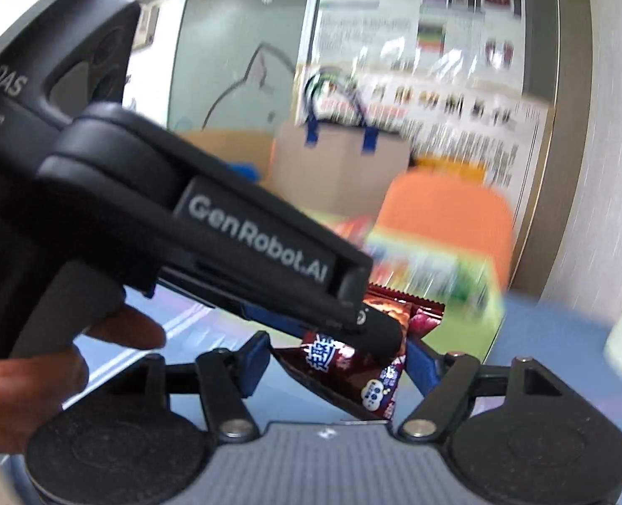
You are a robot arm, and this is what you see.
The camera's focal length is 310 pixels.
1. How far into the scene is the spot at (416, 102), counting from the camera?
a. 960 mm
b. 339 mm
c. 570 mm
a. 960 mm
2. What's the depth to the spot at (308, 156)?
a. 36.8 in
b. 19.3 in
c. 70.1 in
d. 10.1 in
a. 36.8 in
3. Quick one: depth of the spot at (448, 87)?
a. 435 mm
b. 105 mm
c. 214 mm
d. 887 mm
d. 887 mm
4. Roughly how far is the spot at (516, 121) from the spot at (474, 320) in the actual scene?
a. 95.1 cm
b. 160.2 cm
a. 95.1 cm
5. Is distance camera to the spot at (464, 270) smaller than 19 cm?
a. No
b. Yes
a. No
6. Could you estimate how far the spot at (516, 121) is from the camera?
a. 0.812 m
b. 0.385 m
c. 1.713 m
a. 0.812 m
